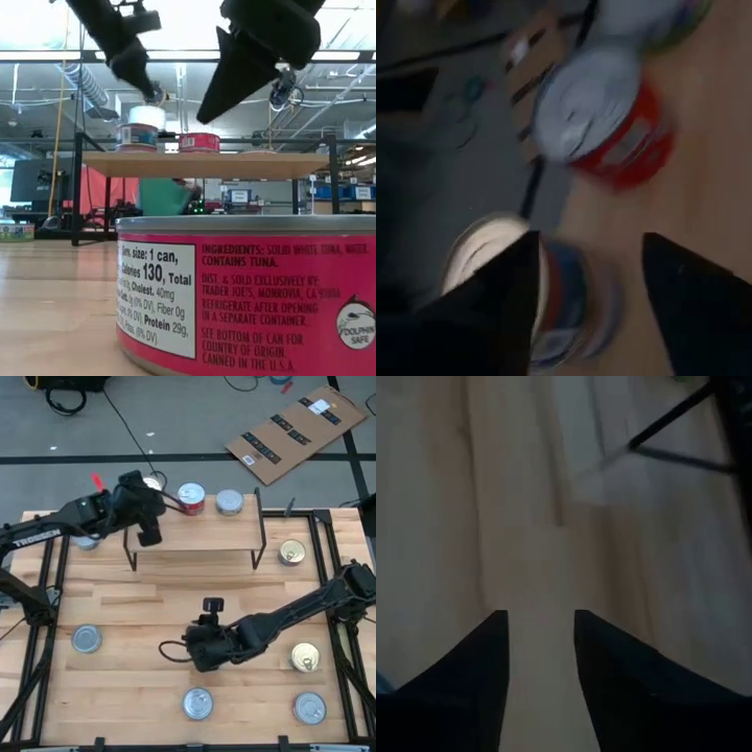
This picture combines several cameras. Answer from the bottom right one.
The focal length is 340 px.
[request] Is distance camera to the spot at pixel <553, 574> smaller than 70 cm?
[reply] yep
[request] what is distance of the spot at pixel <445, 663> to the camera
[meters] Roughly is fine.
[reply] 0.06 m
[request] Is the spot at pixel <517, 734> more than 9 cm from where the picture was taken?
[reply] yep
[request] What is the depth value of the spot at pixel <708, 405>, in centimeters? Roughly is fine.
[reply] 51 cm
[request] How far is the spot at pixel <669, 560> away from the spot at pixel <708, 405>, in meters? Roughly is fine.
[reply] 0.28 m
